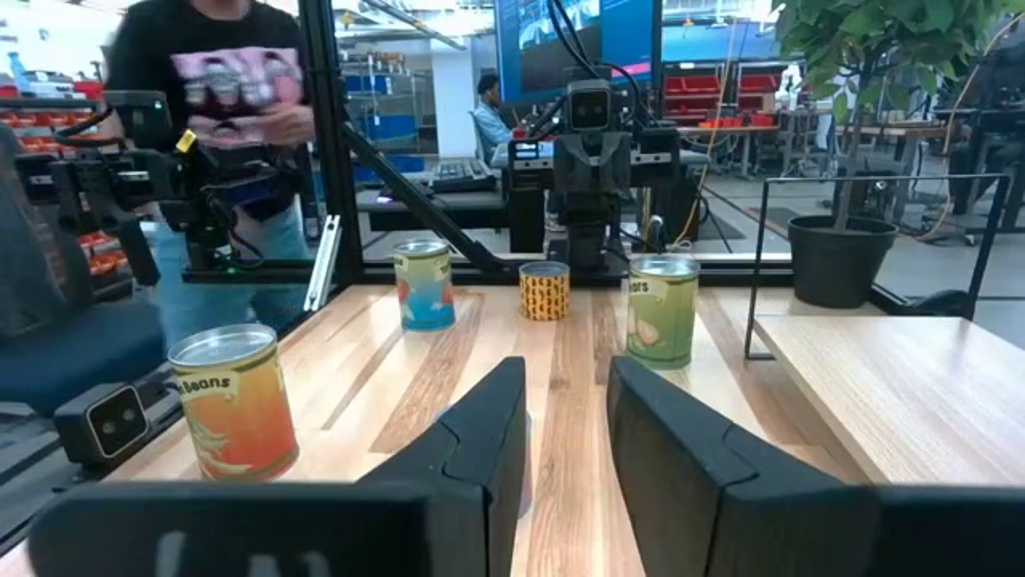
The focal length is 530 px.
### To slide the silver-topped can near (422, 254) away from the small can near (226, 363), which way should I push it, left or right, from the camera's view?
Right

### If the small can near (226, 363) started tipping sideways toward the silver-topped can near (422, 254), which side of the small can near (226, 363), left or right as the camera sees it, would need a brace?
Right

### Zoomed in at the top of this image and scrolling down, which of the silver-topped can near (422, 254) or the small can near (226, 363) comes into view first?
The silver-topped can

